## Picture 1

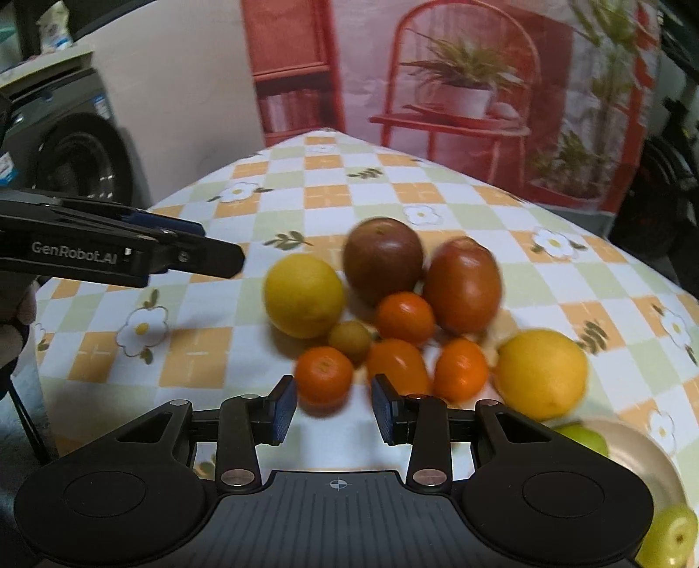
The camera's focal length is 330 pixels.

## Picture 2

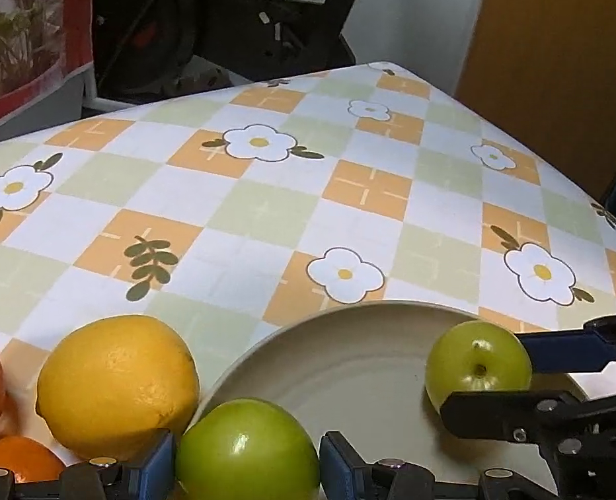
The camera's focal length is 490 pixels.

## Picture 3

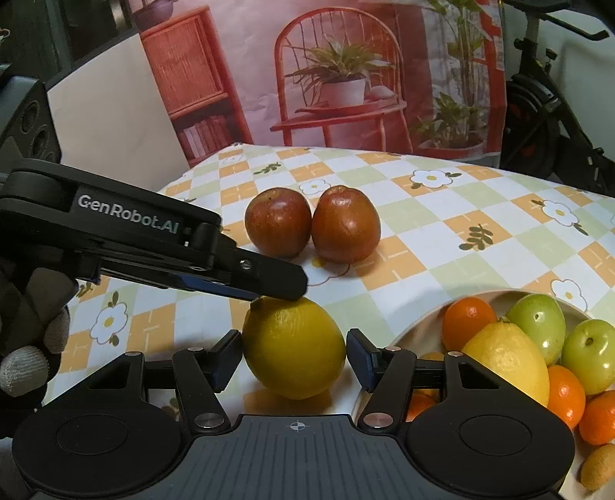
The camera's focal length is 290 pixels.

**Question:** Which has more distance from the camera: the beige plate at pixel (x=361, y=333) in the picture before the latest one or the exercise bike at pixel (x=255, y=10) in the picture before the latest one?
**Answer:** The exercise bike.

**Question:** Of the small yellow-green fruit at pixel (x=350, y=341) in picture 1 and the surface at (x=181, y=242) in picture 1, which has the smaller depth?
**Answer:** The surface at (x=181, y=242) in picture 1.

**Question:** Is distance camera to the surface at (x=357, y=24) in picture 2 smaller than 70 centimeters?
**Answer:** No.

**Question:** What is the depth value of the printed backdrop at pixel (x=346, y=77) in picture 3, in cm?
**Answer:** 71.3 centimeters.

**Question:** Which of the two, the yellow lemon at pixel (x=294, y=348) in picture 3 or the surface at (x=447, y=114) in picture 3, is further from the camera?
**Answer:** The surface at (x=447, y=114) in picture 3.

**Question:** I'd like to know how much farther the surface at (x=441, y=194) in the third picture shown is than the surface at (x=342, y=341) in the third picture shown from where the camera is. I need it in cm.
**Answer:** 16.5 centimeters.

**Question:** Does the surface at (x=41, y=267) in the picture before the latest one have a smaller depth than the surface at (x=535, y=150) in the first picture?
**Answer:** Yes.

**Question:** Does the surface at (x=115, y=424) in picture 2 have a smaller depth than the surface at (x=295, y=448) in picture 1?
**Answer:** Yes.

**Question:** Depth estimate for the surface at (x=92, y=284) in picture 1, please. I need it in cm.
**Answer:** 30.6 centimeters.

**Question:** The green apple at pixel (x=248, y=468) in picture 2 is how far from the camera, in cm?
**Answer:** 12.7 centimeters.

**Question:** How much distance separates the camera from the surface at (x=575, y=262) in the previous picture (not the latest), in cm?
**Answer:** 32.4 centimeters.

